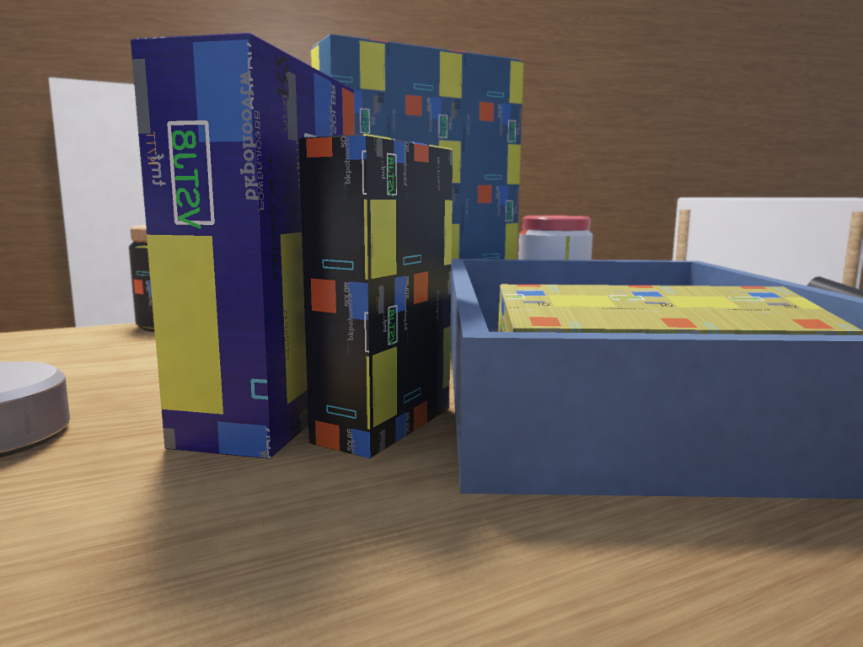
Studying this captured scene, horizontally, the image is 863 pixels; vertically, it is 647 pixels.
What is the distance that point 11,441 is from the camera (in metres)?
0.323

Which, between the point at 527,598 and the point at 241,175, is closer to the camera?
the point at 527,598

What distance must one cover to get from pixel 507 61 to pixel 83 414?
51.3 cm

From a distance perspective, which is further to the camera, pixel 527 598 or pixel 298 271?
pixel 298 271

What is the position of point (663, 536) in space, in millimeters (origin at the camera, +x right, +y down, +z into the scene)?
(95, 87, 252)

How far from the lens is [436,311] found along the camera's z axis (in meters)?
0.373

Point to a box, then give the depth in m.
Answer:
(228, 232), 0.304 m

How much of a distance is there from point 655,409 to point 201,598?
0.657ft

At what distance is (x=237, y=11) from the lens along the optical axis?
308.9cm

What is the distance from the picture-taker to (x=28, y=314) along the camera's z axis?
3169 mm

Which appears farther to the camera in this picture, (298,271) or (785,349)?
(298,271)

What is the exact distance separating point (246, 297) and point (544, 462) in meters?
0.167

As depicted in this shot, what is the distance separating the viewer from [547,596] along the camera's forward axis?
0.213 meters

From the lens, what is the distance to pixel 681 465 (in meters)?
0.283

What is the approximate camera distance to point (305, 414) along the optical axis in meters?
0.367

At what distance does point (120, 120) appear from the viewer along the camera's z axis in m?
2.650

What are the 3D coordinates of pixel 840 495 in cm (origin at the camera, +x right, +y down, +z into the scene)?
(19.0, 8.0, 28.5)

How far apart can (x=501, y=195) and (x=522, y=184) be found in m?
2.995
